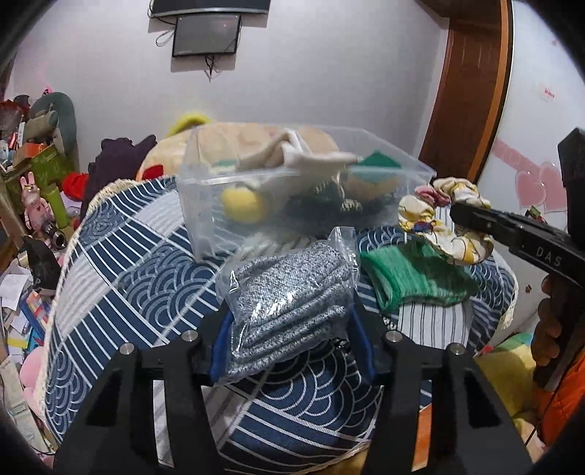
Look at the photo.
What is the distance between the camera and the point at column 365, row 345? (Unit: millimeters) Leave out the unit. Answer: 75
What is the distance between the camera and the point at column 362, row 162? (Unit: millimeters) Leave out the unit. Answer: 222
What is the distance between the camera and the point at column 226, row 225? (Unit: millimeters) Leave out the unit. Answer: 170
